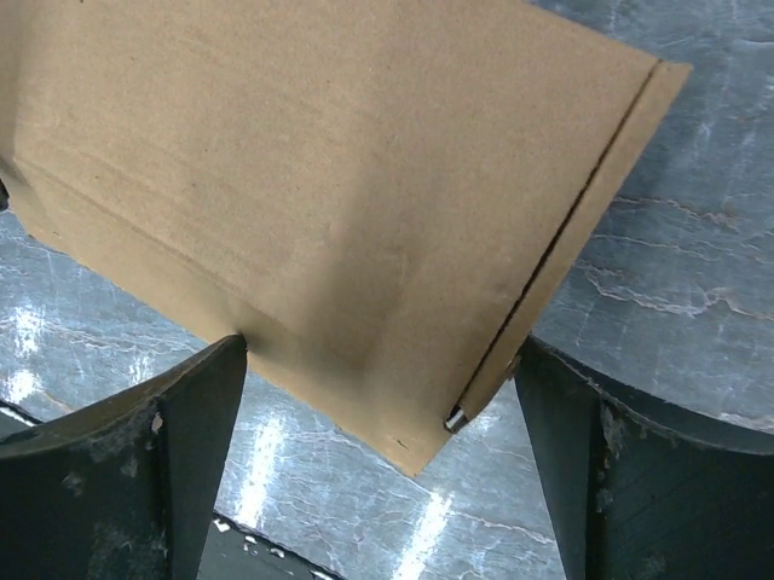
fingertips to the plain brown cardboard paper box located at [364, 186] under 8 cm? yes
